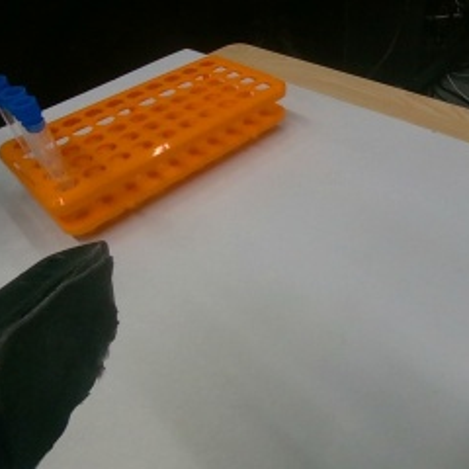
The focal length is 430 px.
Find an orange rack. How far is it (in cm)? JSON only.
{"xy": [155, 131], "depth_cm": 36.4}
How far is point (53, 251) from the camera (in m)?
0.34
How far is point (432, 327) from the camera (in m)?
0.26
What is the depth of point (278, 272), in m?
0.30
